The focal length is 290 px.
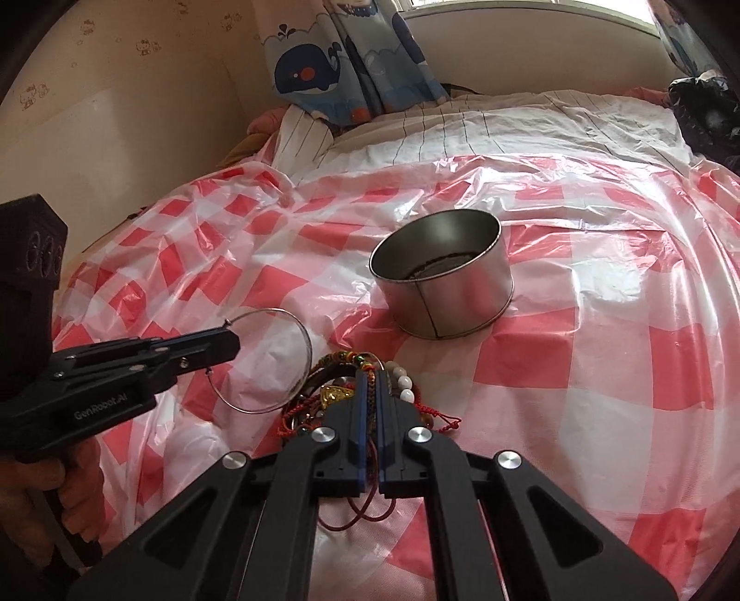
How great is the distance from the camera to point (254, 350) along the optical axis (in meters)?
0.209

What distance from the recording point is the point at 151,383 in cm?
8.7

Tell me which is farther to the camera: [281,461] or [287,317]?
[287,317]

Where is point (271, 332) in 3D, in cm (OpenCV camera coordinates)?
(-8.0, 1.7, 21.9)

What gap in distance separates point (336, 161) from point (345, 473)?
742 millimetres

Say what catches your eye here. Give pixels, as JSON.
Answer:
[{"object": "multicoloured woven bracelet", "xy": [347, 358]}, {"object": "thin silver bangle", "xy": [264, 365]}]

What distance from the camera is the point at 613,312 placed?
0.131 m

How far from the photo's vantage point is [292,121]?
0.665 meters

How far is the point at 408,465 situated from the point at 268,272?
0.245m

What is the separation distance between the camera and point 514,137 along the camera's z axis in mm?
462

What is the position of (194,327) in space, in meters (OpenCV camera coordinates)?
(-0.192, 0.018, 0.265)

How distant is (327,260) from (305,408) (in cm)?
17.1

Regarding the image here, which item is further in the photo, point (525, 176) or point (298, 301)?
point (525, 176)

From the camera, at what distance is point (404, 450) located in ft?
0.248

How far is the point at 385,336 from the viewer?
0.665 ft

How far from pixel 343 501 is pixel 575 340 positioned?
0.514 ft

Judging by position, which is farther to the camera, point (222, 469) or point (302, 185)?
point (302, 185)

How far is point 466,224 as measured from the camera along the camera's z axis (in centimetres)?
21.7
